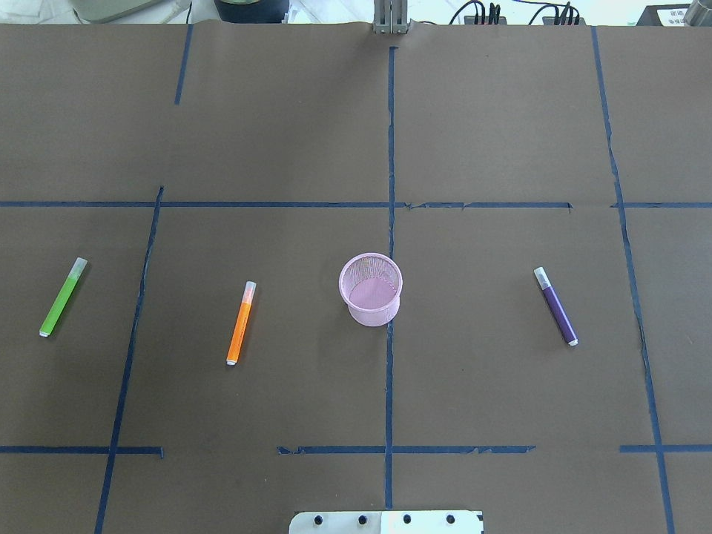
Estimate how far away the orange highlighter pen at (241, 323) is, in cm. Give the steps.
Endpoints: (230, 365), (252, 281)
True size ≈ 13.6 cm
Size in pixels = √((252 - 230)² + (365 - 281)²) = 87 px
Focal length ≈ 520 px
Distance = focal length · true size / size in pixels = 520 · 13.6 / 87 = 81.3 cm
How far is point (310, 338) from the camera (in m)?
0.814
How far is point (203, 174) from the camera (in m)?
0.916
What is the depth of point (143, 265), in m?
0.855
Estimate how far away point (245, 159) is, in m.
0.929
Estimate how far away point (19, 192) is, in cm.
89.7
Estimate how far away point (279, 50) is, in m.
1.018
